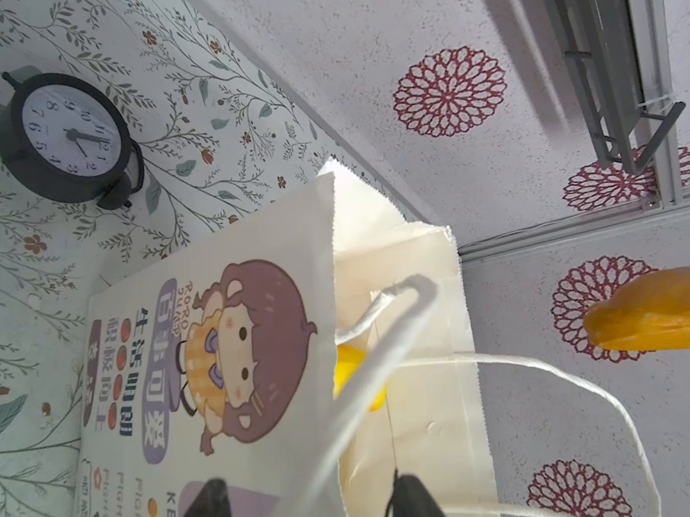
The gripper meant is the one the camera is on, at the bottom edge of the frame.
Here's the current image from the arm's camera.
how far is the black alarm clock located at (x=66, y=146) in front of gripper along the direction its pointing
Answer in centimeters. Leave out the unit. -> 26.5
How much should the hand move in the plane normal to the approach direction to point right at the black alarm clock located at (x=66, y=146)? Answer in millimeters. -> left: 193, up: 29
